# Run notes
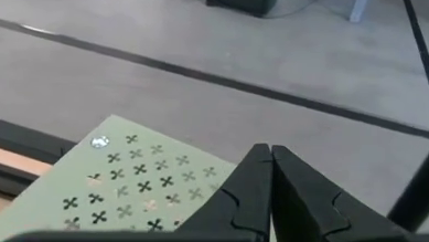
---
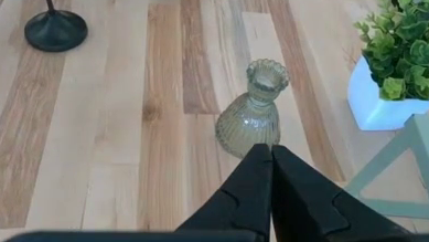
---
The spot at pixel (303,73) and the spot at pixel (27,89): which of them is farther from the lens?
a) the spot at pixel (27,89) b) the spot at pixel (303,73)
b)
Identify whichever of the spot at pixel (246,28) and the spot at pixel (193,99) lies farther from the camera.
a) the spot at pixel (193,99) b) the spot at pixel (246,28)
b)
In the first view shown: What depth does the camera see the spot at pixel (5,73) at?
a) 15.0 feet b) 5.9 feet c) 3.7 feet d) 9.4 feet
b)
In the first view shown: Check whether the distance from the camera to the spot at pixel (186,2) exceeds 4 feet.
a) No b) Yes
b)
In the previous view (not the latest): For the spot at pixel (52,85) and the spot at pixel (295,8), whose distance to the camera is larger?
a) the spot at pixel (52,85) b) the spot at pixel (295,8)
b)
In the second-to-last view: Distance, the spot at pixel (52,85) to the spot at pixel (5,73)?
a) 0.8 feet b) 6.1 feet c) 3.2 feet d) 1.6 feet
a)
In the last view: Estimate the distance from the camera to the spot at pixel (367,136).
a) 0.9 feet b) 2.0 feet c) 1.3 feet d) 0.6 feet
c)
